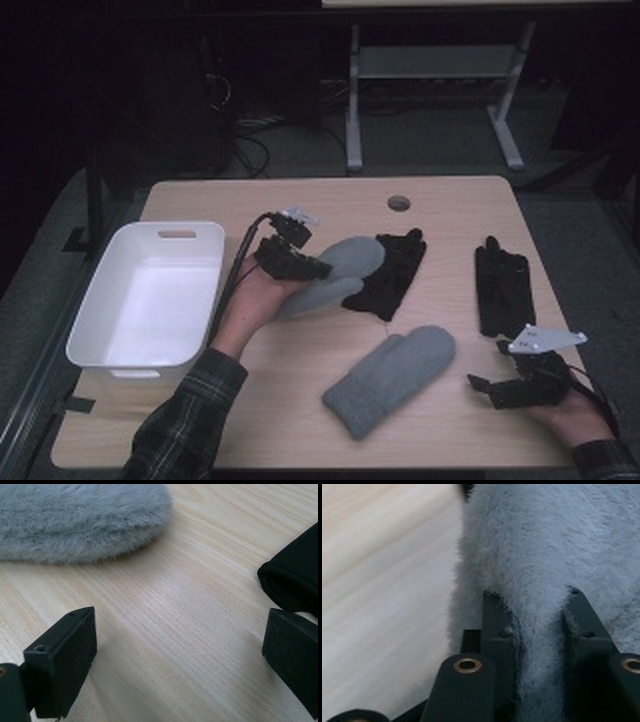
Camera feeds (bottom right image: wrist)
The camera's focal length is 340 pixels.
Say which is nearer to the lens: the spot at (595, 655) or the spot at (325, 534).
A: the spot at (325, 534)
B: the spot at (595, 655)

B: the spot at (595, 655)

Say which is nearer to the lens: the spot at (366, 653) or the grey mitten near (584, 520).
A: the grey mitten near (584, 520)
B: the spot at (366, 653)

A: the grey mitten near (584, 520)

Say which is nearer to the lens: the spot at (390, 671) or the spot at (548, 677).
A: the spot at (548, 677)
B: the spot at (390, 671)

A: the spot at (548, 677)

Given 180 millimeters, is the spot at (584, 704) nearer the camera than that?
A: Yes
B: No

A: Yes

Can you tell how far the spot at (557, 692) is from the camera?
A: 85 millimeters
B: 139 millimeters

A: 85 millimeters

